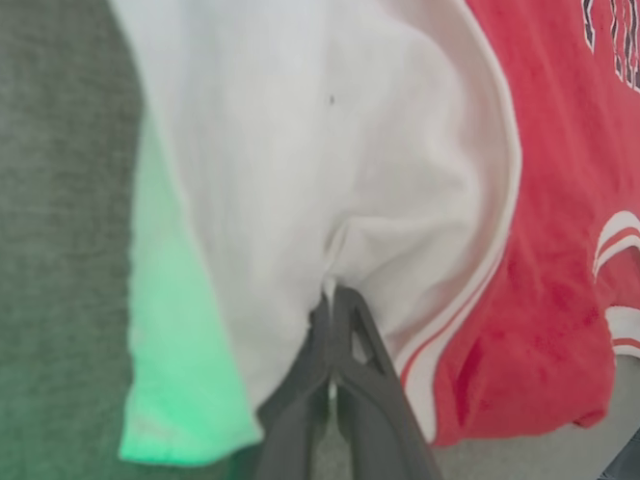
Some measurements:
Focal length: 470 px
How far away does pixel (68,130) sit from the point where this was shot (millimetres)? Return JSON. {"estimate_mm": 66}
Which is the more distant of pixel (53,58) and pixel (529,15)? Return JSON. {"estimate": "pixel (529,15)"}
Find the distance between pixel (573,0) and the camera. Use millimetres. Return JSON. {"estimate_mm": 180}
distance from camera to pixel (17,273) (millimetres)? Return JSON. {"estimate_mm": 65}
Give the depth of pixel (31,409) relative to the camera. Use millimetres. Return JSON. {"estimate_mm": 67}
